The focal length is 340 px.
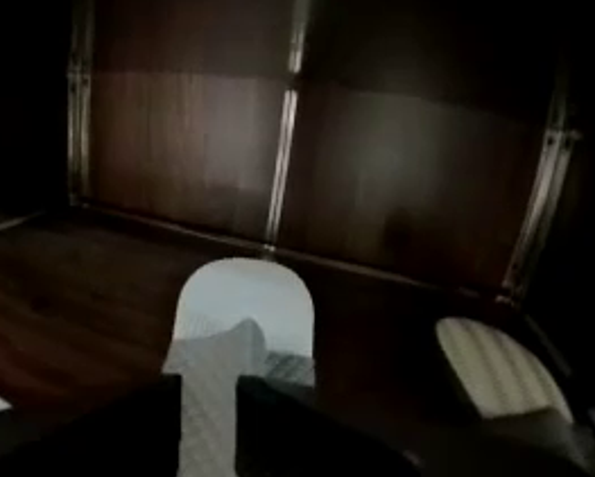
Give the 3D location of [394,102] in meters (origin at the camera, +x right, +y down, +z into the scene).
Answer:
(0.132, -0.173, 0.433)

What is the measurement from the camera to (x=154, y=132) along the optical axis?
1.559 feet

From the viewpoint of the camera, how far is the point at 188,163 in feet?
1.594

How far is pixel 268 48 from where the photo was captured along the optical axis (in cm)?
42.1

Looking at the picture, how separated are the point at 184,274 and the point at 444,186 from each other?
35.6 centimetres

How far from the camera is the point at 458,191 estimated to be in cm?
46.1

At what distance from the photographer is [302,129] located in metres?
0.453

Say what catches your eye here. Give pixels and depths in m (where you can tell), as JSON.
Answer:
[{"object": "dark wooden shelf floor", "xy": [23, 304], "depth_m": 0.253}, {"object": "pale quilted slipper", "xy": [238, 304]}]

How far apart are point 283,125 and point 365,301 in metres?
0.251

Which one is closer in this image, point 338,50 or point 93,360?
point 93,360

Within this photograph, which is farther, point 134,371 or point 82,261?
point 82,261

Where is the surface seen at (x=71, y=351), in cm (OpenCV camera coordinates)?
(-17.2, 9.4, 22.5)

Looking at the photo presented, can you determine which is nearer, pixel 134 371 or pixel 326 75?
pixel 134 371

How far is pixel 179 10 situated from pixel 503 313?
0.620 m

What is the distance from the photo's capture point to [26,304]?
0.254 metres

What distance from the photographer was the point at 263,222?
50.0 cm

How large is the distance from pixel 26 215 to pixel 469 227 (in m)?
0.651

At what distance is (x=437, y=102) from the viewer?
0.428 m
